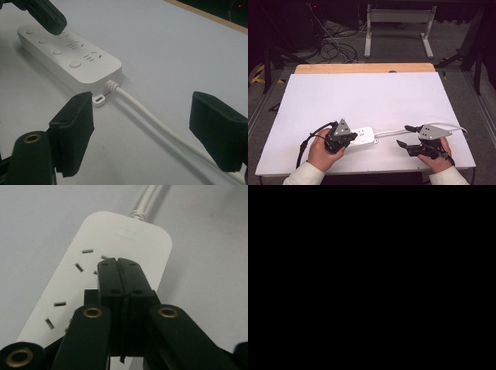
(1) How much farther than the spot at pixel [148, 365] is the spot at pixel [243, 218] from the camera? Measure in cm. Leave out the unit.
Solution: 14.1
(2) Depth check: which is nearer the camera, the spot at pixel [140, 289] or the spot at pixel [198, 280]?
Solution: spot at pixel [140, 289]
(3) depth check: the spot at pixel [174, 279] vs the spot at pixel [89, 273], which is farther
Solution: spot at pixel [174, 279]
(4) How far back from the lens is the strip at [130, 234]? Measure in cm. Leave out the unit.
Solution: 16.6
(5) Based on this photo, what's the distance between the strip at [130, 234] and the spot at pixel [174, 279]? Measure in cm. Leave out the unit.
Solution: 5.3
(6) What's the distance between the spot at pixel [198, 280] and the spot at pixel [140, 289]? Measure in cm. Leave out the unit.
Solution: 11.6
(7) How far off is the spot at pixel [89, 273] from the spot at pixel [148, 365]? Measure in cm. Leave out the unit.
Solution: 8.7
